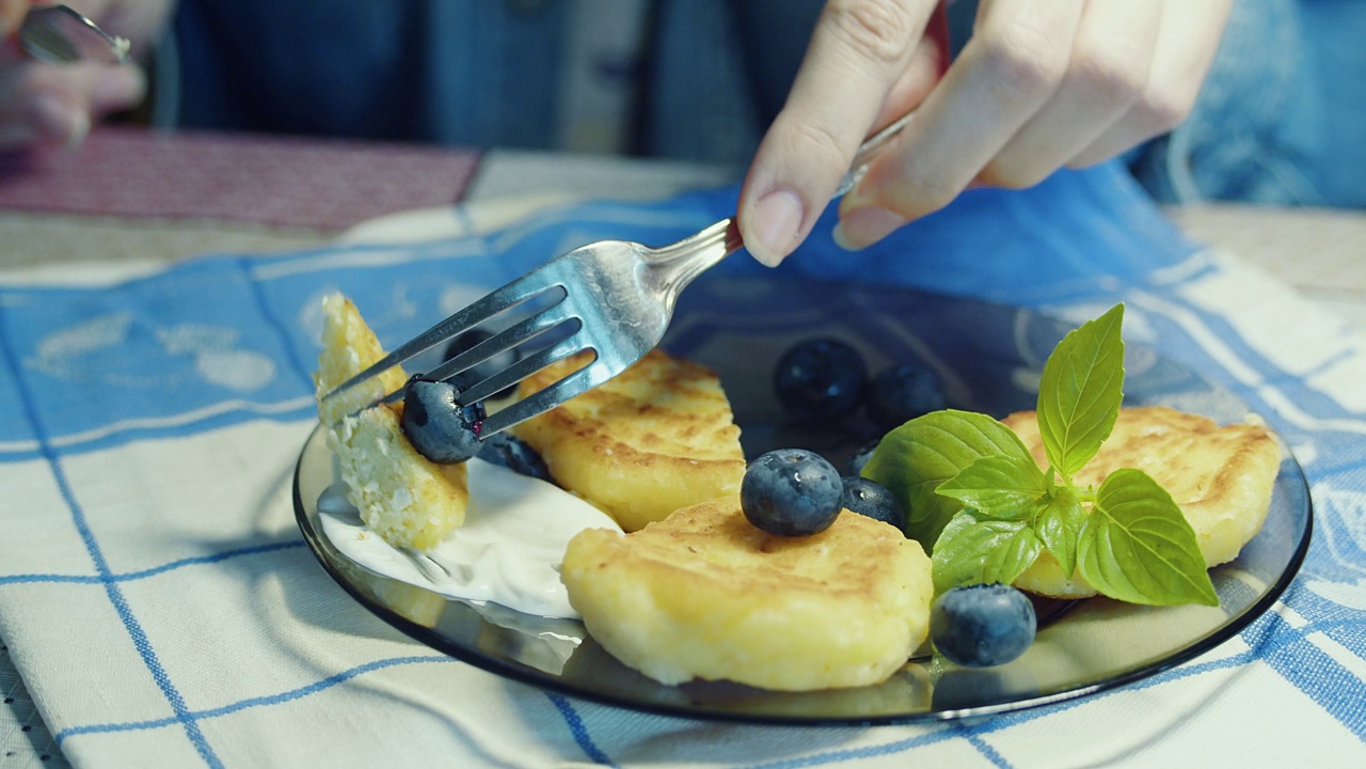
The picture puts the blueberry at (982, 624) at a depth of 279 millimetres.
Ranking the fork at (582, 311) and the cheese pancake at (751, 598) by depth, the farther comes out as the fork.
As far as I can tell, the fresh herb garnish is 310 millimetres from the camera.
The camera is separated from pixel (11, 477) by 371 millimetres.
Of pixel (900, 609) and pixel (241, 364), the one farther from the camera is pixel (241, 364).
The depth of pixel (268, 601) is 323 millimetres.
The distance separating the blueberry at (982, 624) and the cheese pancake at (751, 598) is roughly 38 millimetres.
